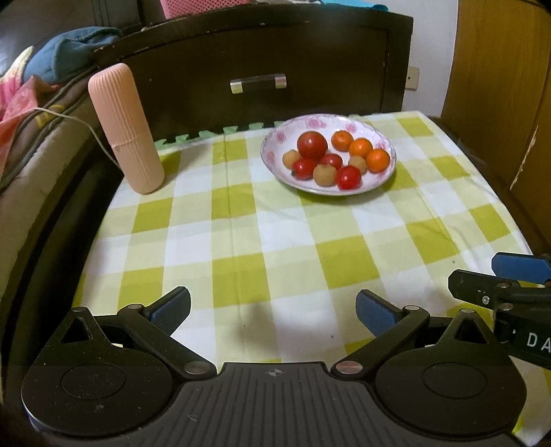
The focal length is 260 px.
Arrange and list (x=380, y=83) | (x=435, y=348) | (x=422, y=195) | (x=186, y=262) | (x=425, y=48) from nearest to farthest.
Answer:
(x=435, y=348) < (x=186, y=262) < (x=422, y=195) < (x=380, y=83) < (x=425, y=48)

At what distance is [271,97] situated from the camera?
1.332 feet

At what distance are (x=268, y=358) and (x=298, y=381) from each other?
167mm

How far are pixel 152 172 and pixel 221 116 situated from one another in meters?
0.173

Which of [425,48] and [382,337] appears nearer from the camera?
[382,337]

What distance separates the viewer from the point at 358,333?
0.214 m

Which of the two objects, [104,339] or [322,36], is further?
[322,36]

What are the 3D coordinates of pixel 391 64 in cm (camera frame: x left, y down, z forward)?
(-20.8, -30.3, 35.4)

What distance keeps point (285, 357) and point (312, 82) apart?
0.415 meters

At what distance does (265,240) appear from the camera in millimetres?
286

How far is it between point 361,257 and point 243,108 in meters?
0.326

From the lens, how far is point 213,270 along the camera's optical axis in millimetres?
266

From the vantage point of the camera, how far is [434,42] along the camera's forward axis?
60.4 centimetres

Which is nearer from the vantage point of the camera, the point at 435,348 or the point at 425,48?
the point at 435,348

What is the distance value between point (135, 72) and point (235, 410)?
0.480 m

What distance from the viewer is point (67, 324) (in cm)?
6.6

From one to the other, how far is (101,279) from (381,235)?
0.336 meters

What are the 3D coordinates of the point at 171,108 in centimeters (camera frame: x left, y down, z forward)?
(18.7, -22.3, 39.8)

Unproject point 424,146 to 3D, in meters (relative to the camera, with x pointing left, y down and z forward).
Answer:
(-0.254, -0.148, 0.369)

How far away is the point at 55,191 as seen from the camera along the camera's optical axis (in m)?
0.257

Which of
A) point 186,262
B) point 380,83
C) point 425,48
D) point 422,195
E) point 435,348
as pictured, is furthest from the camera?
point 425,48

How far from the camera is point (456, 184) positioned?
1.027 ft

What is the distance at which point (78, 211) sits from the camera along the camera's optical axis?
304 millimetres
